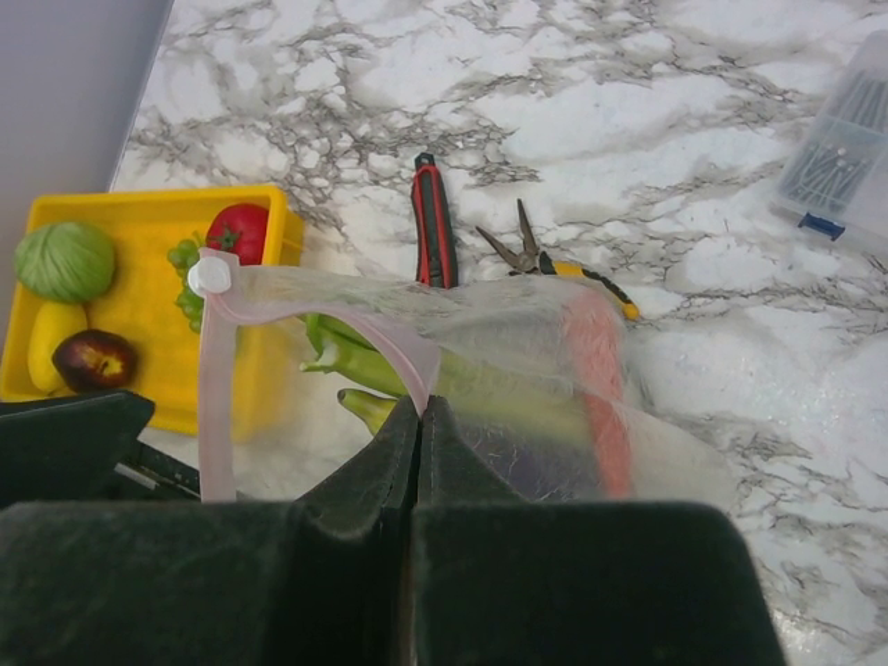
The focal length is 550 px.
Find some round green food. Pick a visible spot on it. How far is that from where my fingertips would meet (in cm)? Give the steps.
Where the fingertips would meet: at (425, 408), depth ~ 14.9 cm
Round green food: at (65, 257), depth ~ 59.9 cm
Ahead = object depth - fingertip depth = 59.9 - 14.9 = 45.0 cm
Right of the fingertips ~ -41.8 cm
Down from the fingertips ~ -10.7 cm
Total distance = sqrt(ahead**2 + right**2 + down**2) = sqrt(45.0**2 + (-41.8)**2 + (-10.7)**2) = 62.3 cm
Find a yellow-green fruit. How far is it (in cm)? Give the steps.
Location: (60, 319)
Edges: (36, 387), (68, 304)
Size in pixels = sqrt((68 - 36)**2 + (387 - 304)**2) = 89 px
Physical size ~ 10.2 cm
Depth = focal length * physical size / size in pixels = 550 * 10.2 / 89 = 63.0 cm
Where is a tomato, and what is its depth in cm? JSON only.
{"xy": [239, 228], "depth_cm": 52.6}
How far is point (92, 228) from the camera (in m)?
0.63
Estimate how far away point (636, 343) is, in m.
0.45
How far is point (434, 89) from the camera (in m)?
0.54
